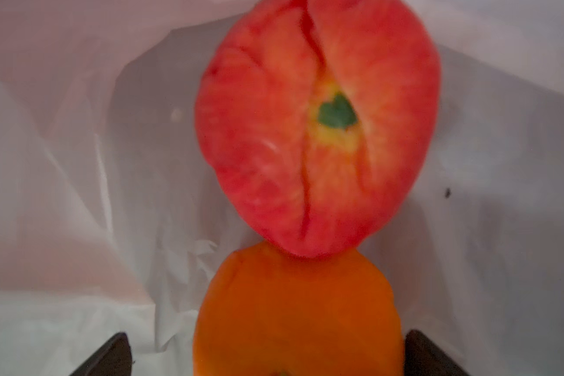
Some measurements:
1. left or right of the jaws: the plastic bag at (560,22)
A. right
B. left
A. right
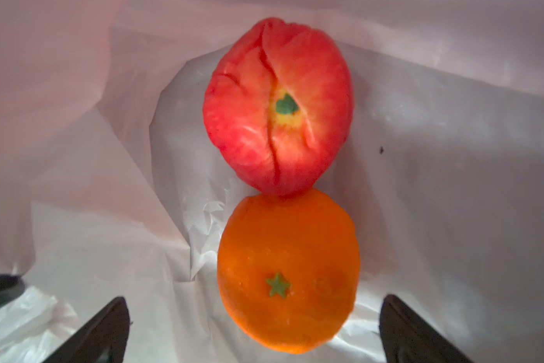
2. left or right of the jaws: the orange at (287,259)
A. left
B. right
B. right
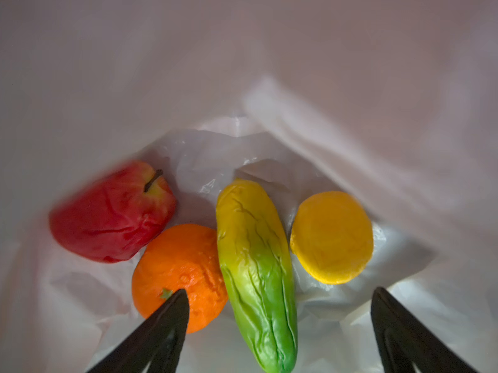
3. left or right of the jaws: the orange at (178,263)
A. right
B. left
B. left
